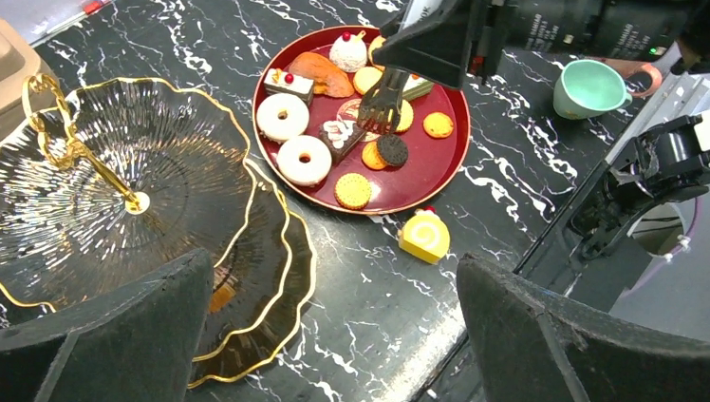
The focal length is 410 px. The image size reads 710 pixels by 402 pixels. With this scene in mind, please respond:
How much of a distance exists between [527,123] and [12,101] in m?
0.629

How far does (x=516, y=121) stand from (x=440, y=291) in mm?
292

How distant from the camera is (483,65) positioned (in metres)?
0.310

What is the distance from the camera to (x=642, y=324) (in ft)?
1.765

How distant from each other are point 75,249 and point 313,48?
47.0 centimetres

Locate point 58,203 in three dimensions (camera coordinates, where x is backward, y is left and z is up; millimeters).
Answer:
(-252, 189, -2)

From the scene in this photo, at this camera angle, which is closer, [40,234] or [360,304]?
[40,234]

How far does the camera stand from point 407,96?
59.3 cm

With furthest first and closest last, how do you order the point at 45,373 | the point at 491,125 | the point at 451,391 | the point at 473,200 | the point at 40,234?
the point at 491,125 > the point at 473,200 > the point at 451,391 > the point at 40,234 > the point at 45,373

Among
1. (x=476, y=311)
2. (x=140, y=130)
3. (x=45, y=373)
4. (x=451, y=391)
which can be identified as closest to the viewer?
(x=45, y=373)

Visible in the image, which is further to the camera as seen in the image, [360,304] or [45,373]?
[360,304]

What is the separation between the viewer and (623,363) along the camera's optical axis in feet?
0.210

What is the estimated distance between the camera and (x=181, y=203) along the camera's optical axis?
0.883 feet

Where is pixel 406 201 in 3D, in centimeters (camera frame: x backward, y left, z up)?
(-55.3, -6.9, -0.1)

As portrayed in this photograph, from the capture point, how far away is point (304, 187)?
1.767ft

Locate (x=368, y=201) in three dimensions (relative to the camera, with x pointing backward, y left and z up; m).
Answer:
(-0.543, -0.018, -0.001)

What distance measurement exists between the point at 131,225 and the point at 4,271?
0.232 ft

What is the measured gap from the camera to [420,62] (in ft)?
1.091

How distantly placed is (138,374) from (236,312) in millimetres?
269

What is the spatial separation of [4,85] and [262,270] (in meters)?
0.277

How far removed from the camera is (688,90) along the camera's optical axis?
0.693 meters

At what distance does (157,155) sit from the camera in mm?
280

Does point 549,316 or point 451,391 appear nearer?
point 549,316
